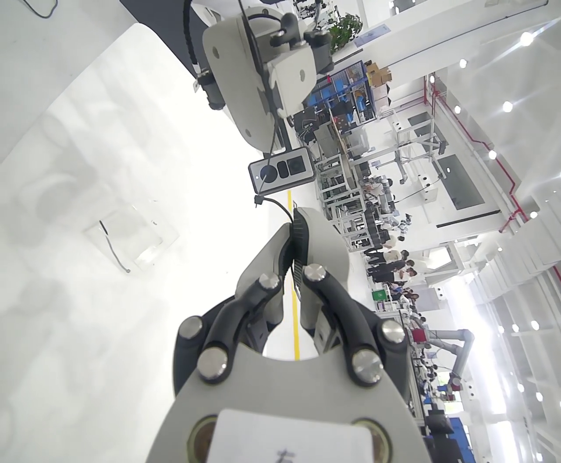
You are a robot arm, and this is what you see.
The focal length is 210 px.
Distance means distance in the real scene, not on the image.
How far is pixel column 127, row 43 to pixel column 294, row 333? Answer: 2.37 m
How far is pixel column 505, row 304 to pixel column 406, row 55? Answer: 6.28 m
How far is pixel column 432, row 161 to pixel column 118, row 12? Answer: 7.00 m
